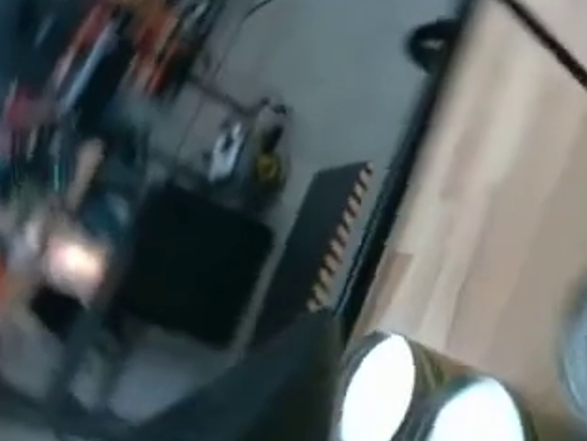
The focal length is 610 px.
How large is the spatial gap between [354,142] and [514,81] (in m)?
2.18

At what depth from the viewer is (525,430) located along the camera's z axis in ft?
0.71

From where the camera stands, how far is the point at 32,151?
143.30 inches

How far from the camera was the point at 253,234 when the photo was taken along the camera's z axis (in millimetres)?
3049

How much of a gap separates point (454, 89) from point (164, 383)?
297.3 centimetres

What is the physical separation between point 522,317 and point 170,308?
8.549 ft

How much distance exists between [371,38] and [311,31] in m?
0.89

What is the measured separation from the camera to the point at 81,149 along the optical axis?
374.1 cm

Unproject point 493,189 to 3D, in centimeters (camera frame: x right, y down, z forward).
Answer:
(17.1, -2.7, 50.2)

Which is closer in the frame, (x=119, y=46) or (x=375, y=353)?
(x=375, y=353)

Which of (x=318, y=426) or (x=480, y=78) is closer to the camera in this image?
(x=318, y=426)

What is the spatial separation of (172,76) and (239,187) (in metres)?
1.05

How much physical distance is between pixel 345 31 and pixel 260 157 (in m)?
0.85

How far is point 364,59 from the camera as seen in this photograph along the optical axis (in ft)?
9.99

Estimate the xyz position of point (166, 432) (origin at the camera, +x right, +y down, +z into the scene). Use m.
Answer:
(-0.013, 0.022, 0.066)

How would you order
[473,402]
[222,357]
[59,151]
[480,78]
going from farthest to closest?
[59,151] > [222,357] > [480,78] > [473,402]

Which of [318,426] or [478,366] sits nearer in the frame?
[318,426]

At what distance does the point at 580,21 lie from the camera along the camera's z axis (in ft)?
1.67

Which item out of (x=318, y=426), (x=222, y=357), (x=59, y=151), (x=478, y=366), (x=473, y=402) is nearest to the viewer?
(x=318, y=426)

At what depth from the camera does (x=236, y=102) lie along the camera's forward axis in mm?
4002

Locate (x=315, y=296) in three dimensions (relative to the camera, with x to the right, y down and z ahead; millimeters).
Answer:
(90, 289, 2337)

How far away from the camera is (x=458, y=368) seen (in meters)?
0.31

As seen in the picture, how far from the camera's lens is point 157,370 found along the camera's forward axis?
3337 mm
